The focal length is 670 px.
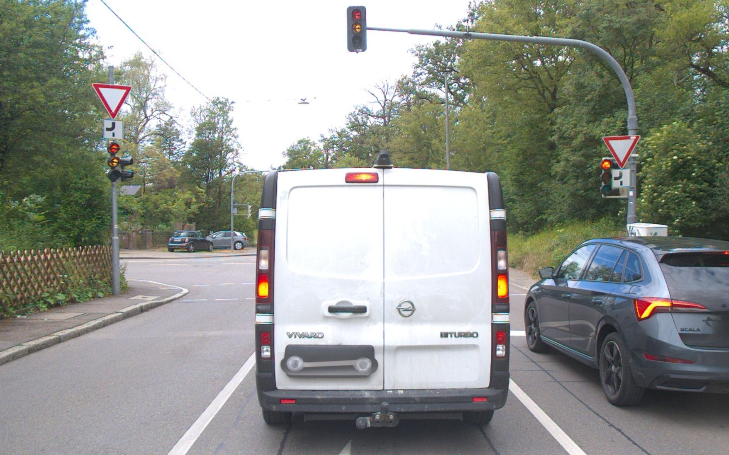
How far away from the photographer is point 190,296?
1625cm

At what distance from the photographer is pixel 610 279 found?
21.2ft

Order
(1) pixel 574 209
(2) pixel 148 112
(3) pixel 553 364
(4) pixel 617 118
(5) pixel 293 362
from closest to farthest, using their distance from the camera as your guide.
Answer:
(5) pixel 293 362
(3) pixel 553 364
(4) pixel 617 118
(1) pixel 574 209
(2) pixel 148 112

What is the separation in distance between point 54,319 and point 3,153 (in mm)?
6522

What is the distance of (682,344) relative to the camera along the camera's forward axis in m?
5.26

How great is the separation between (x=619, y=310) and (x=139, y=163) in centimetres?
5365

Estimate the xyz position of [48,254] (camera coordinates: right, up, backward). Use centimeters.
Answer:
(-583, -47, -1251)

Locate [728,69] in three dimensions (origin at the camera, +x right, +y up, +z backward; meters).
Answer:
(11.44, 4.72, -20.83)

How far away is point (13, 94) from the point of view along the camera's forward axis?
576 inches

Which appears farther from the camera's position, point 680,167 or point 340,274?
point 680,167

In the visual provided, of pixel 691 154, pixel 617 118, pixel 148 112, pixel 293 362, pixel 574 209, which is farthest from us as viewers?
pixel 148 112

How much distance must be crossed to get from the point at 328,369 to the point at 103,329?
7551 millimetres

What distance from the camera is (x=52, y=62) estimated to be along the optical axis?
15.3 meters

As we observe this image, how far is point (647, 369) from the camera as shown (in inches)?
215

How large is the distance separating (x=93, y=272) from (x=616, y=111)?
17.8 metres

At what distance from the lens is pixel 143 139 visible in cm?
6589

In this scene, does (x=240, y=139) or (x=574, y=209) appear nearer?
(x=574, y=209)

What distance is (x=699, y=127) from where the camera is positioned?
64.3 ft

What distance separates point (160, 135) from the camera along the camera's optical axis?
6666 cm

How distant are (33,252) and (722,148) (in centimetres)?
1762

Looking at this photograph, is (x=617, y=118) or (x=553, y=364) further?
(x=617, y=118)

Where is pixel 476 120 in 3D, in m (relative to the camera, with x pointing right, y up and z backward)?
(7.21, 6.57, -43.10)

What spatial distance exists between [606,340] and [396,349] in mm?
2788
